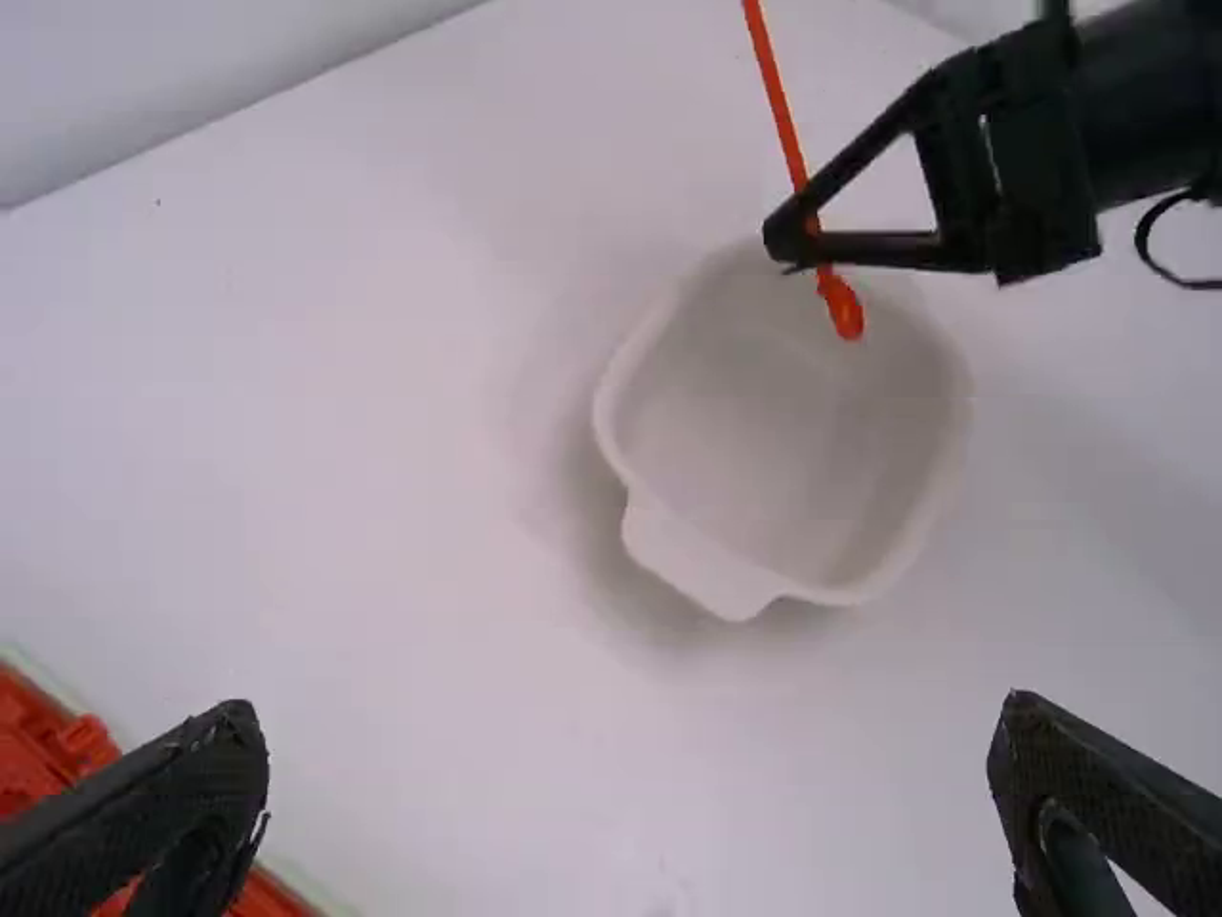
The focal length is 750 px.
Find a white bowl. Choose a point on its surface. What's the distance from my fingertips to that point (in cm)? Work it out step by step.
Where the fingertips would meet: at (631, 736), depth ≈ 9.5 cm
White bowl: at (783, 453), depth ≈ 35.3 cm
Ahead = object depth - fingertip depth = 35.3 - 9.5 = 25.8 cm
Right of the fingertips ≈ 7.3 cm
Down from the fingertips ≈ -4.0 cm
Distance = √(ahead² + right² + down²) = √(25.8² + 7.3² + (-4.0)²) = 27.1 cm
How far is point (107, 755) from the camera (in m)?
0.21
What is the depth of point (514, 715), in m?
0.26
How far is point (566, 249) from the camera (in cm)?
40.1
